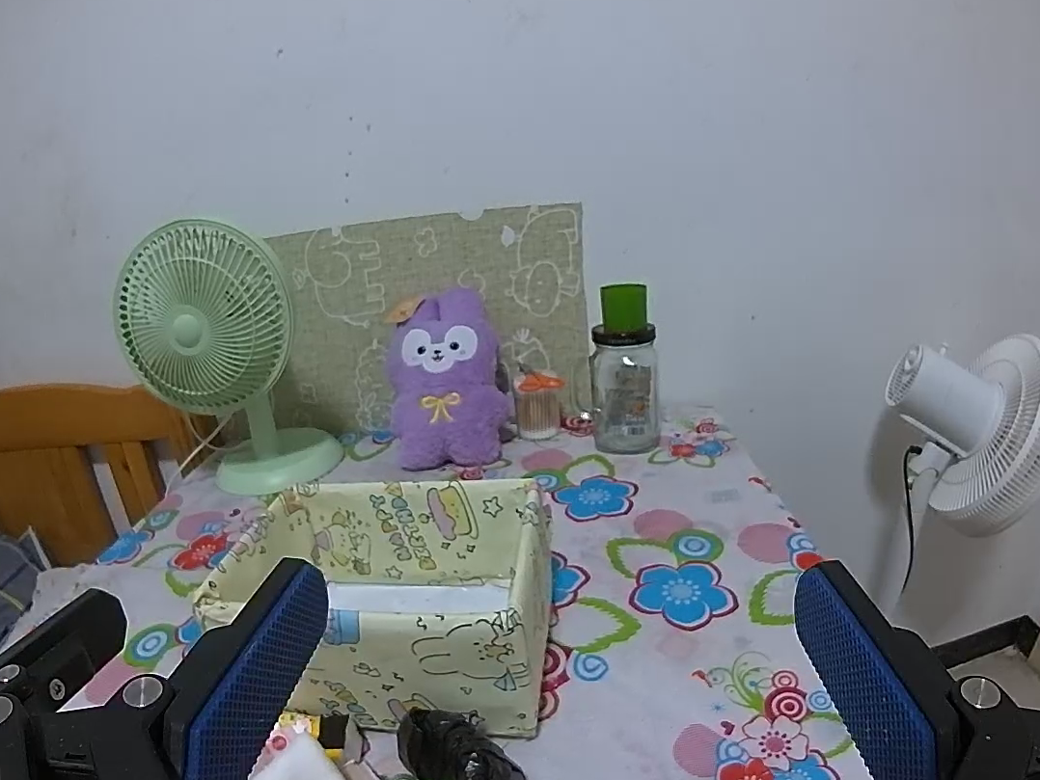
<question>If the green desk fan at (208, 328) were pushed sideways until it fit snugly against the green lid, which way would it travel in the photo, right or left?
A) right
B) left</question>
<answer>A) right</answer>
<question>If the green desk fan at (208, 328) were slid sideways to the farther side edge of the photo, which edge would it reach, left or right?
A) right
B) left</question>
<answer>A) right</answer>
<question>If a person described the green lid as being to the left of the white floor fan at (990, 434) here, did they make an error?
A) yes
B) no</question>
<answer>B) no</answer>
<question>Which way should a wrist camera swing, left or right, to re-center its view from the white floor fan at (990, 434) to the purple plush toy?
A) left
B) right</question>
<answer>A) left</answer>
